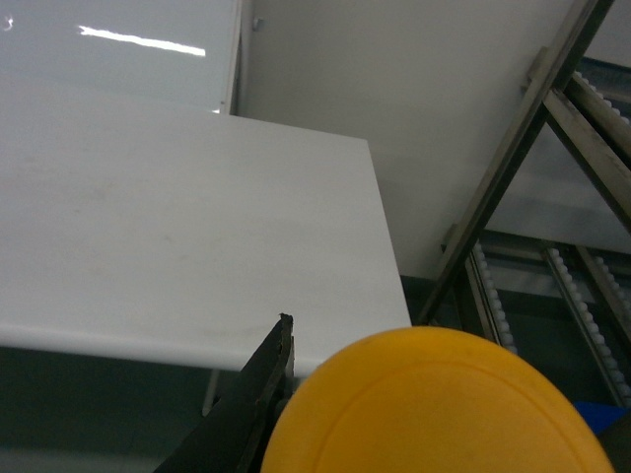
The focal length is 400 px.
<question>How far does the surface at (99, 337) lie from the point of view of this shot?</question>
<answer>32.6 cm</answer>
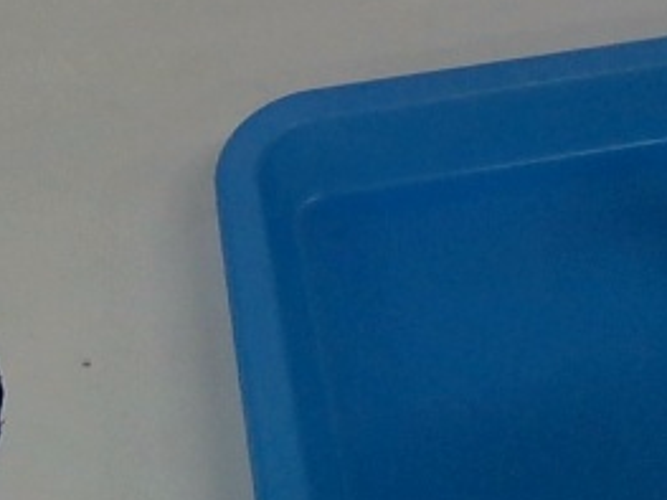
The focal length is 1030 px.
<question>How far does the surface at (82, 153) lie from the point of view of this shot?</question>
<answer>37.2 cm</answer>
